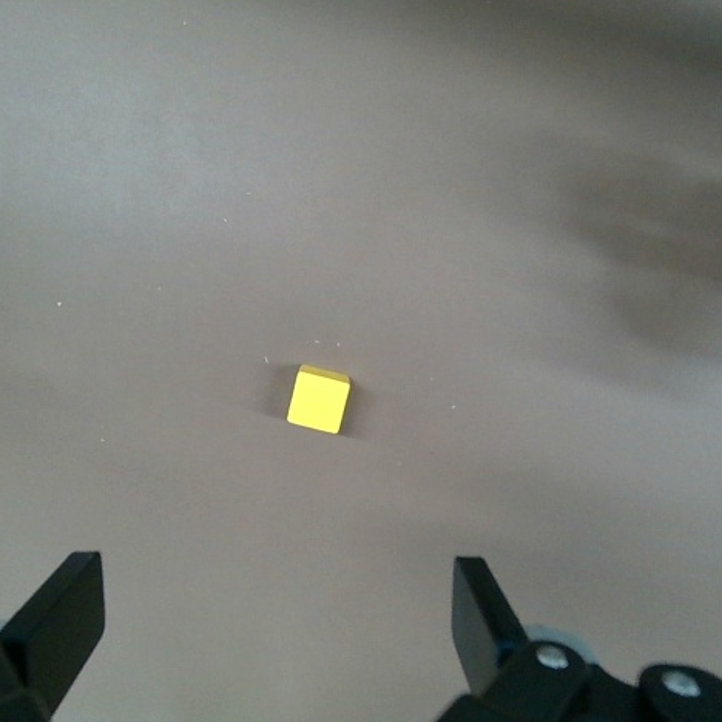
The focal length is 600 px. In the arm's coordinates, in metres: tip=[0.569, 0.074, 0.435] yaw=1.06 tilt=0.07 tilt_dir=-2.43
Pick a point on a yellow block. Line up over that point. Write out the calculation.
Yellow block: pixel (317, 406)
Going straight down, the gripper lands at: (335, 379)
Error right in the image ≈ -0.018 m
Error up in the image ≈ -0.025 m
Image right, in the arm's axes = (cos(yaw), sin(yaw)) = (cos(1.06), sin(1.06)) = (0.489, 0.872)
Image up, in the arm's axes = (-sin(yaw), cos(yaw)) = (-0.872, 0.489)
Move = error right · image right + error up · image up = -0.018 · (0.489, 0.872) + (-0.025) · (-0.872, 0.489) = (0.013, -0.028) m
New position = tip + move = (0.569, 0.074) + (0.013, -0.028) = (0.582, 0.046) m
Distance to move = √(0.013² + (-0.028)²) = 0.031 m
Lined up before moving (within 0.02 m)? 0.031 ≥ 0.02, so no
